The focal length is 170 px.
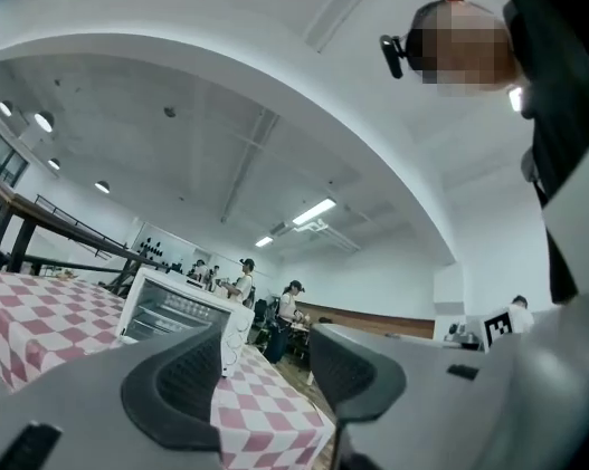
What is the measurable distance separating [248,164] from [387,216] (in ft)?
10.032

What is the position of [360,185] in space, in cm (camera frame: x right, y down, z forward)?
(120.1, -89.3, 298.4)

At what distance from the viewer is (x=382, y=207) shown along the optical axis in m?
3.238

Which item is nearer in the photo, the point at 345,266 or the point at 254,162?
the point at 254,162

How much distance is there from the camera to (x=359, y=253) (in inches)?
153.38

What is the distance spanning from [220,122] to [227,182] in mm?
1782

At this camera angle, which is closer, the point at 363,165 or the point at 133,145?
the point at 363,165

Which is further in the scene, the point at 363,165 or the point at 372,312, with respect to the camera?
the point at 372,312

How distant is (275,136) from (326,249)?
3.344 meters

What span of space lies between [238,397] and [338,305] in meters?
3.690

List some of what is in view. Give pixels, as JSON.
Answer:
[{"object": "toaster oven", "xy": [182, 314]}]

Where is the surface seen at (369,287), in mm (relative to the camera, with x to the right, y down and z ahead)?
(1561, 1053, 3289)

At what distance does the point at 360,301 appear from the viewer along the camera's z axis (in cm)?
328.5

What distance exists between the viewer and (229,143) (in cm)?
299.6

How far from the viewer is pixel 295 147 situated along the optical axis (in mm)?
2683

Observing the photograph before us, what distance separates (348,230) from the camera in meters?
4.131

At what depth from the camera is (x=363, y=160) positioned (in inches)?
45.86

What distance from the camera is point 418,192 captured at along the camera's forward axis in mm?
1391
